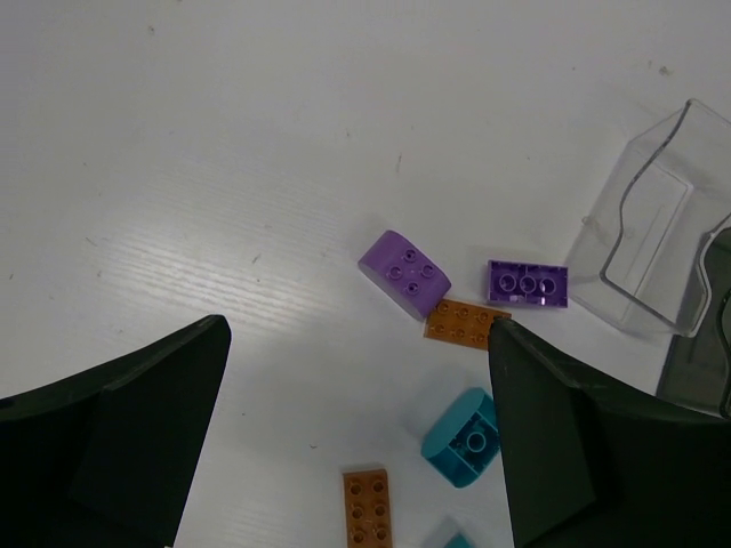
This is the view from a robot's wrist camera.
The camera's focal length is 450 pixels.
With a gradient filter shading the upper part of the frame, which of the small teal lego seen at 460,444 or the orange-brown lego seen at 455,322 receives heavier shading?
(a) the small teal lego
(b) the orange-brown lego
(b)
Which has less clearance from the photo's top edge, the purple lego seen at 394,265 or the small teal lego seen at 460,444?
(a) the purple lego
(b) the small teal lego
(a)
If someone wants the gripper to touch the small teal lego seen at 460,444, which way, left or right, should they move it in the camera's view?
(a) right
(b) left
(a)
